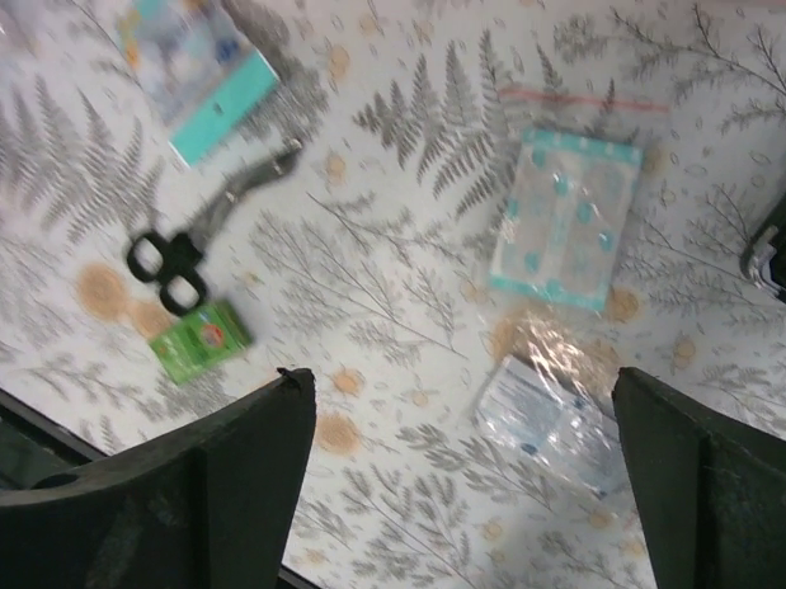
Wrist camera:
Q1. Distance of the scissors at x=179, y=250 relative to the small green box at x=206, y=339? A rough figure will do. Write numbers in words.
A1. six centimetres

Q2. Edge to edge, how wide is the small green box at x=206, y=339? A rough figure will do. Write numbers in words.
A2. four centimetres

